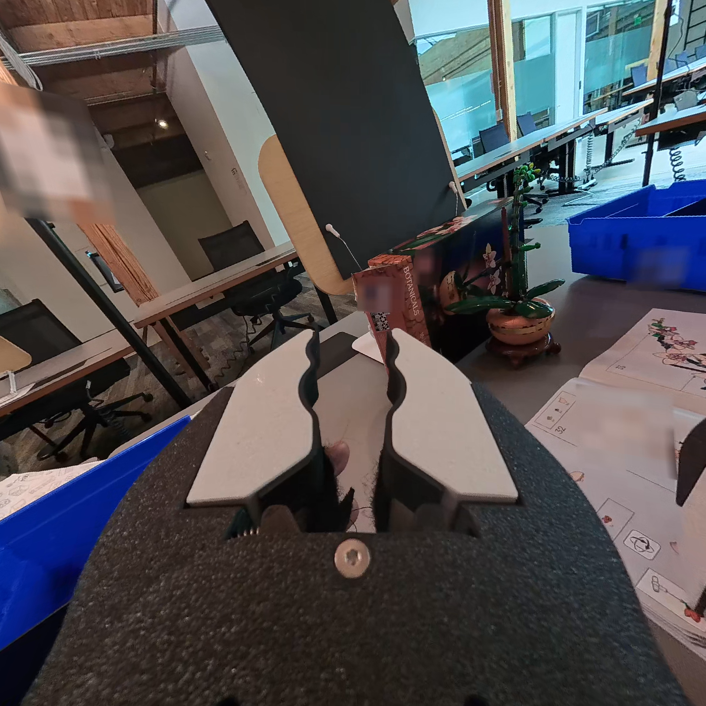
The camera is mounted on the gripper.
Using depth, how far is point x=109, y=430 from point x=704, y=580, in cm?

296.5cm

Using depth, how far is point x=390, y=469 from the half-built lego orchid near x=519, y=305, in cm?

37.5cm

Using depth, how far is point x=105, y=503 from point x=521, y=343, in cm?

55.1cm

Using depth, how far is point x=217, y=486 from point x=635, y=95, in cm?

707.3cm

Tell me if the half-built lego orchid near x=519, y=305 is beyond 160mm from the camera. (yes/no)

yes

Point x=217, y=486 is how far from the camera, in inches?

2.6in

